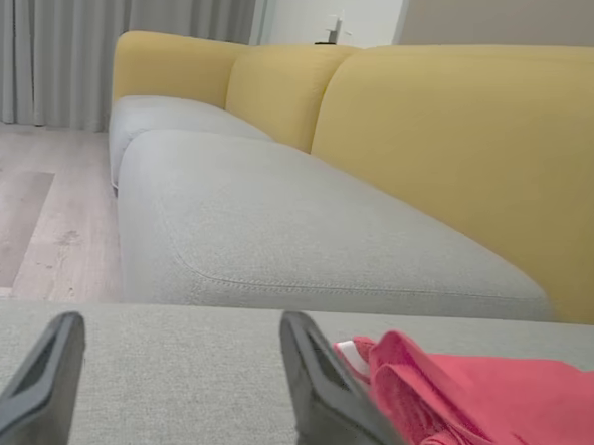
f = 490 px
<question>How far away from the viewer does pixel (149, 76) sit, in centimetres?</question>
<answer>258.5 centimetres</answer>
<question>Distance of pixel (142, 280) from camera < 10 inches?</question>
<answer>no</answer>
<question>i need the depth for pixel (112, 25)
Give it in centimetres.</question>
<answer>319.0 centimetres</answer>
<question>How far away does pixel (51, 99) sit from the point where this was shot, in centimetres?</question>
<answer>316.8 centimetres</answer>
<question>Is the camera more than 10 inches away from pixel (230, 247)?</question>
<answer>yes</answer>
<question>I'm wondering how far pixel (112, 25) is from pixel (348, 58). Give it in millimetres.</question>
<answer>2214 millimetres</answer>
